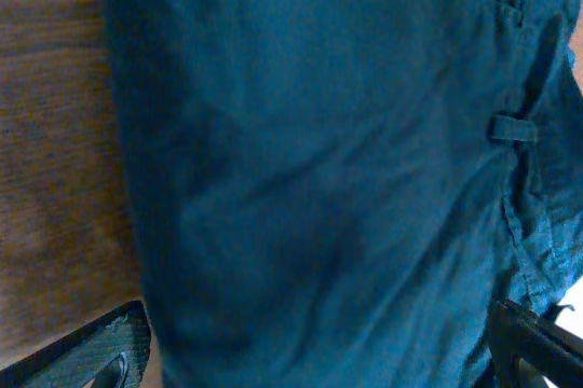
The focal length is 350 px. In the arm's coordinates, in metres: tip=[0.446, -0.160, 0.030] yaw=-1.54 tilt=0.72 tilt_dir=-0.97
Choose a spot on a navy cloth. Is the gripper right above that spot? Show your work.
Navy cloth: at (361, 138)
Spot straight below the gripper: (255, 279)
Gap right in the image ≈ 0.053 m
Gap up in the image ≈ 0.053 m
Image right, in the arm's axes = (cos(yaw), sin(yaw)) = (cos(-1.54), sin(-1.54)) = (0.031, -1.000)
Image up, in the arm's axes = (-sin(yaw), cos(yaw)) = (1.000, 0.031)
Move = gap right * image right + gap up * image up = 0.053 * (0.031, -1.000) + 0.053 * (1.000, 0.031) = (0.055, -0.051) m
Goal = tip + move = (0.446, -0.160) + (0.055, -0.051) = (0.501, -0.211) m
Distance to move = sqrt(0.055^2 + (-0.051)^2) = 0.075 m
Lined up (within 0.02 m)? 0.075 >= 0.02, so no
